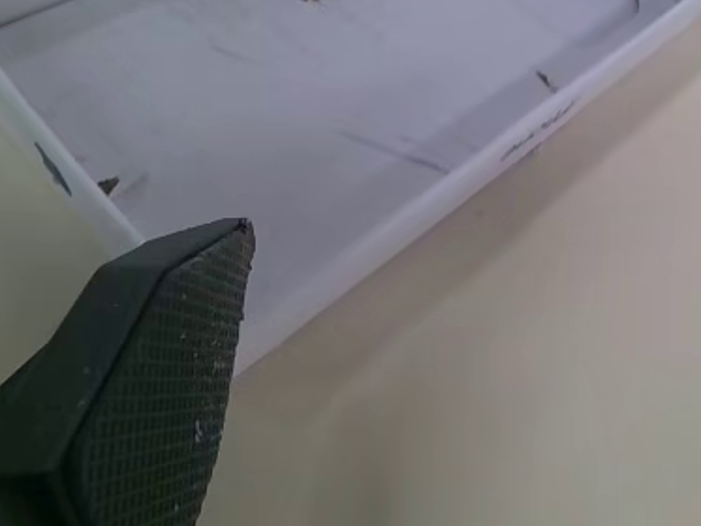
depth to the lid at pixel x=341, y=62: 202 mm.
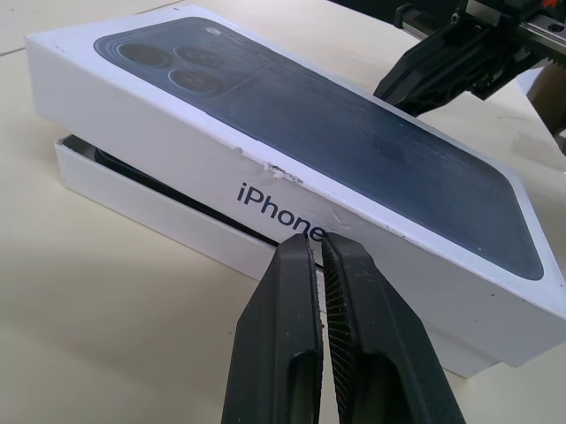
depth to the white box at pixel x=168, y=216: 123 mm.
